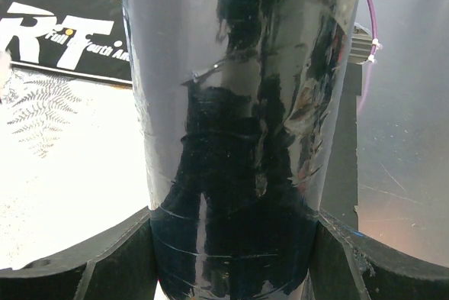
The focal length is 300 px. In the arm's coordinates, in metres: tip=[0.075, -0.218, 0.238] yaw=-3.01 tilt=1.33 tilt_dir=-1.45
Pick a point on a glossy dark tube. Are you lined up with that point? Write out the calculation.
Glossy dark tube: at (238, 66)
Going straight down, the gripper lands at: (235, 208)
Gap right in the picture ≈ -0.003 m
Gap up in the picture ≈ 0.003 m
Picture right, in the arm's axes = (cos(yaw), sin(yaw)) = (cos(-3.01), sin(-3.01)) = (-0.991, -0.131)
Picture up, in the arm's axes = (-sin(yaw), cos(yaw)) = (0.131, -0.991)
Move = gap right · picture right + gap up · picture up = -0.003 · (-0.991, -0.131) + 0.003 · (0.131, -0.991) = (0.003, -0.003) m
Target = tip + move = (0.075, -0.218) + (0.003, -0.003) = (0.078, -0.221) m
Length of the move = √(0.003² + (-0.003)²) = 0.004 m
Lined up (within 0.02 m)? 0.004 < 0.02, so yes
